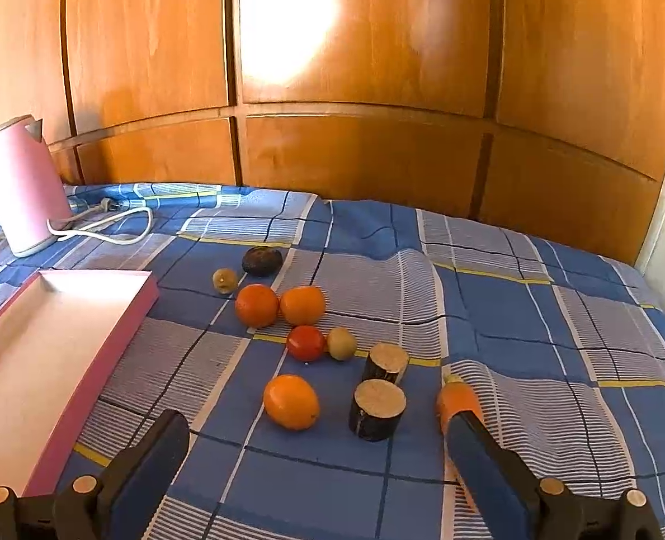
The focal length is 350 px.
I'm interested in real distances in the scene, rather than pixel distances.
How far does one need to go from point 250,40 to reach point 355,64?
0.541 ft

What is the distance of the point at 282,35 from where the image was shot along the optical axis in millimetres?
427

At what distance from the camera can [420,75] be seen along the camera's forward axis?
1.423 ft

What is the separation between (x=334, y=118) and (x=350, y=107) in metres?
0.031

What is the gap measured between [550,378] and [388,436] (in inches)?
6.65

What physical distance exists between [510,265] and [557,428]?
0.242 meters

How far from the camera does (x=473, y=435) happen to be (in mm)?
86

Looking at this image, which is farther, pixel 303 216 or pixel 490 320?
pixel 303 216

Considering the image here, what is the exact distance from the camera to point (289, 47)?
43.7 centimetres

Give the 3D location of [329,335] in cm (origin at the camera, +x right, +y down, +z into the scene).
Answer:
(-0.2, 5.2, 27.2)

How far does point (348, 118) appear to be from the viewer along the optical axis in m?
0.488

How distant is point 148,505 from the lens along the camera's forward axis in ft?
0.213

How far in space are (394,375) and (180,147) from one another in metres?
0.523

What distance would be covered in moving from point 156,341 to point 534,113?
22.85 inches

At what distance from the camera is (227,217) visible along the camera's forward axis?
0.472 m

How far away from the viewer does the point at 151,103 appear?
0.497 m

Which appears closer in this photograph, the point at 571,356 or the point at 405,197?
the point at 571,356

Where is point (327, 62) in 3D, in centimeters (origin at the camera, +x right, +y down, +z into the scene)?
(-0.4, -31.0, 44.4)

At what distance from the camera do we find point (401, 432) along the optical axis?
214mm

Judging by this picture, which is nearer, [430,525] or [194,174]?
[430,525]

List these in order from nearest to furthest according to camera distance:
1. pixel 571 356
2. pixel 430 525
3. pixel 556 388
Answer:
pixel 430 525
pixel 556 388
pixel 571 356

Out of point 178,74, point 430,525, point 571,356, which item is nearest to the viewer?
point 430,525

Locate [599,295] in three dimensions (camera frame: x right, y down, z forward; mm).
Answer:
(366, 22, 368)
